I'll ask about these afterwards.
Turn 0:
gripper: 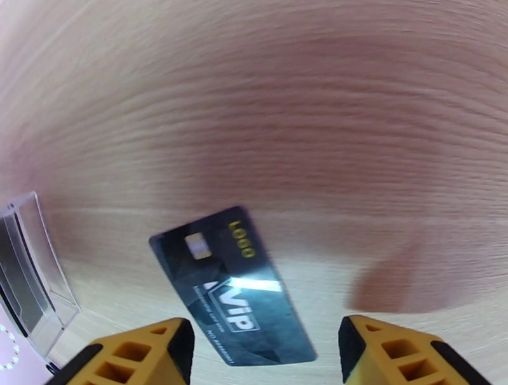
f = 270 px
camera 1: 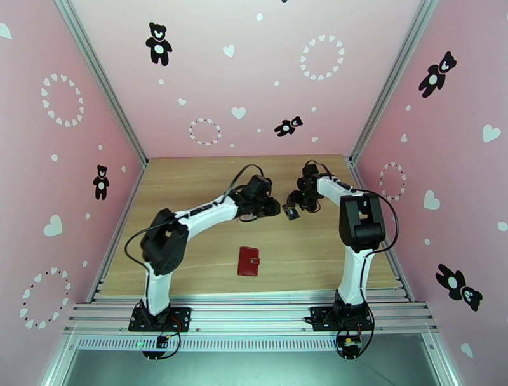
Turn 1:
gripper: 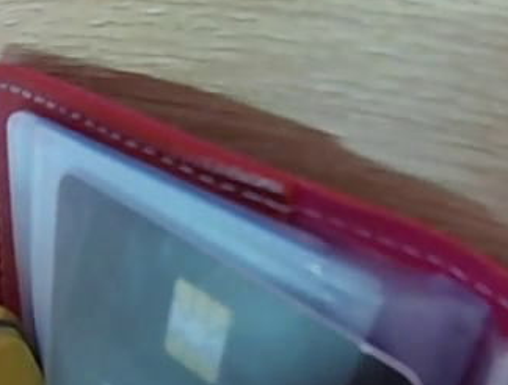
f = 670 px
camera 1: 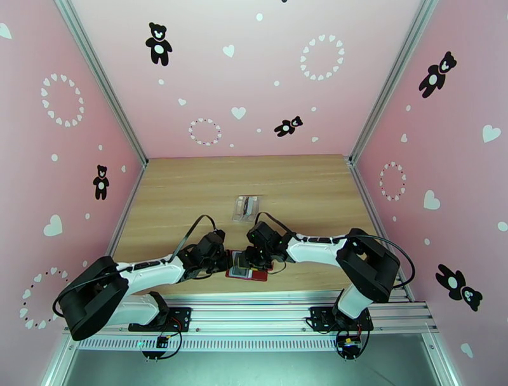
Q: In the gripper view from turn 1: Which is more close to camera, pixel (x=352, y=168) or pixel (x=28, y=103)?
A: pixel (x=352, y=168)
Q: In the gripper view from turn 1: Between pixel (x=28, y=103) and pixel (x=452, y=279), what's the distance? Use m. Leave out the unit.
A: 0.065
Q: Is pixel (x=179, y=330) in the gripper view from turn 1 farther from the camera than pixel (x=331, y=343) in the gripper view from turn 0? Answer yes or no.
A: no
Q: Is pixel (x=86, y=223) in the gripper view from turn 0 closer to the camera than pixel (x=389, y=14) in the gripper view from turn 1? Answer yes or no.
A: no
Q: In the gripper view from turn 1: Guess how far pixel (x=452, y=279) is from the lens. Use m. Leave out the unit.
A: 0.065
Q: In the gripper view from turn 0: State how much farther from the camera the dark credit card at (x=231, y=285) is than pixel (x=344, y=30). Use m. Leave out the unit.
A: 0.041
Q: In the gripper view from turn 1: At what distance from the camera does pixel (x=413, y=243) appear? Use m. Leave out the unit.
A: 0.067
